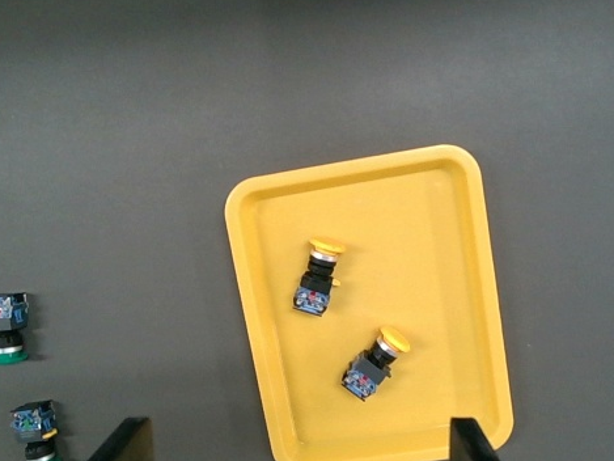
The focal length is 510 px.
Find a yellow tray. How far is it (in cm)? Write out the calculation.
Location: (406, 210)
Edges: (249, 334), (497, 292)
Span in pixels = sqrt((497 - 249)^2 + (334 - 292)^2) = 252 px
Physical span ≈ 26.1 cm
Distance = focal length * physical span / span in pixels = 510 * 26.1 / 252 = 52.8 cm
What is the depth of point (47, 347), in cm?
59.2
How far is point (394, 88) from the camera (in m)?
0.526
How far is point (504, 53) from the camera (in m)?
0.514
